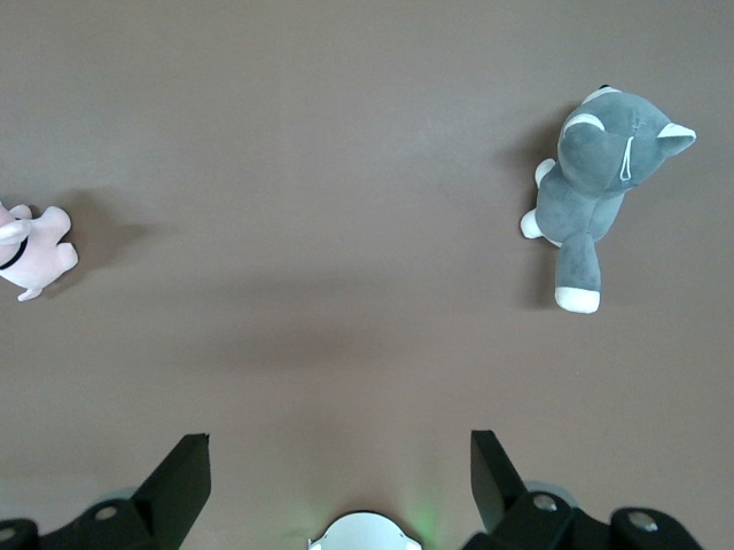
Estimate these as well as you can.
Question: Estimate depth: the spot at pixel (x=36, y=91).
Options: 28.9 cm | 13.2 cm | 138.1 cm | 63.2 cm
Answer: 63.2 cm

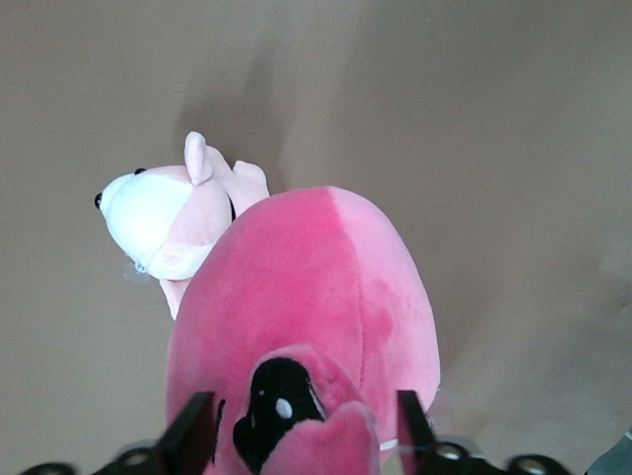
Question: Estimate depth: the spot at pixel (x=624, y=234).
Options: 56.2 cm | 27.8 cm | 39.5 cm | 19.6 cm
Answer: 56.2 cm

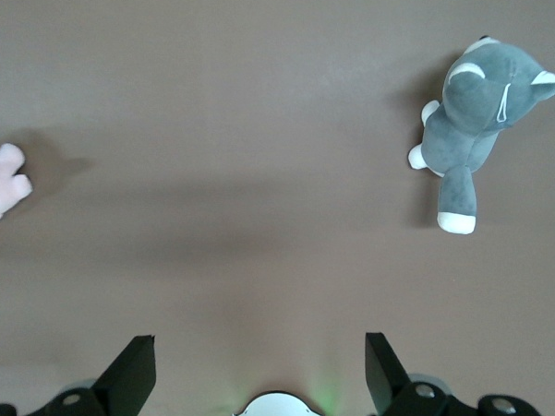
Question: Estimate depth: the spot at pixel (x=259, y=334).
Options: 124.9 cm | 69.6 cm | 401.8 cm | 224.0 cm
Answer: 69.6 cm

